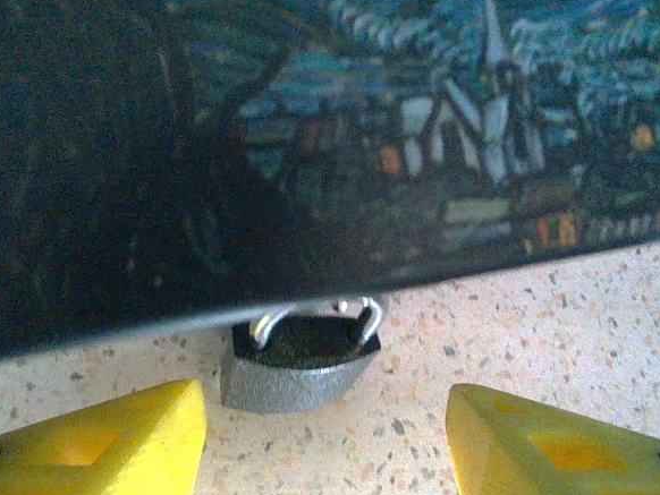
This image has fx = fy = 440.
For this photo, is the small grey padlock located at (x=299, y=369) or the dark box located at (x=295, y=144) closer to the camera?
Options: the dark box | the small grey padlock

the dark box

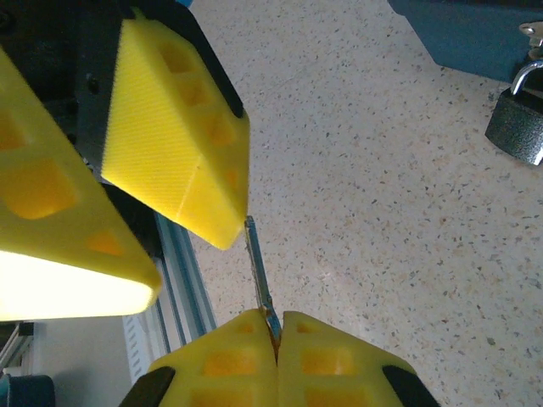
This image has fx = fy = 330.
For this photo, is the small silver key located at (x=259, y=270) or the spot at (x=508, y=209) closer to the camera?
Options: the spot at (x=508, y=209) | the small silver key located at (x=259, y=270)

the small silver key located at (x=259, y=270)

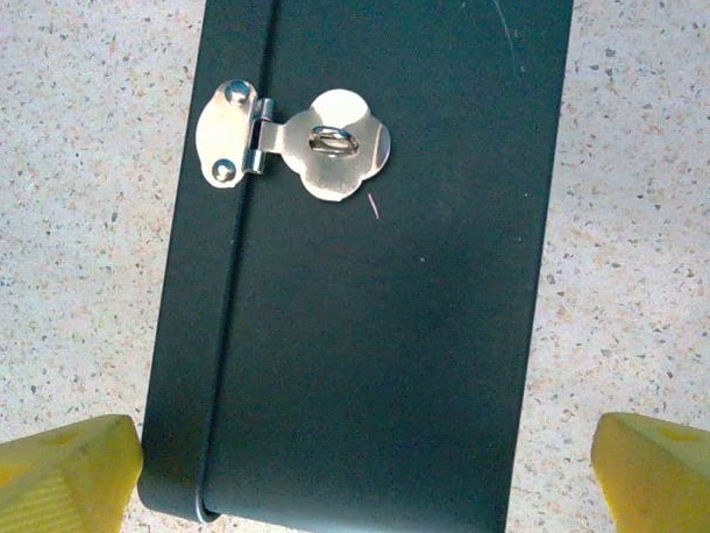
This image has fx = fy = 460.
For this photo, is the spot at (x=687, y=400) or the spot at (x=505, y=420) closer to the camera?
Options: the spot at (x=687, y=400) | the spot at (x=505, y=420)

the spot at (x=505, y=420)

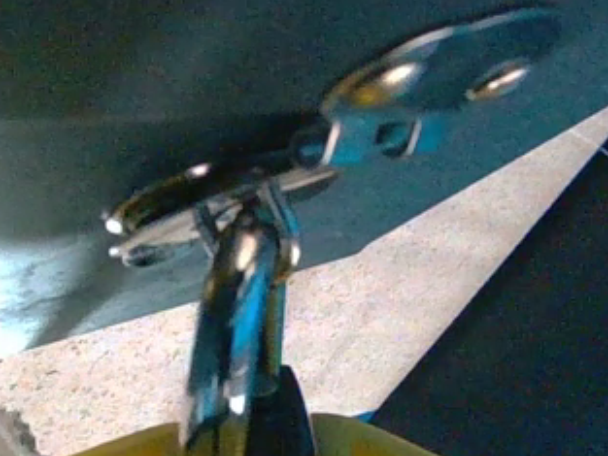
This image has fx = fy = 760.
For this photo, is the spot at (x=352, y=290) or the spot at (x=595, y=276) closer to the camera?
Options: the spot at (x=352, y=290) | the spot at (x=595, y=276)

the spot at (x=352, y=290)

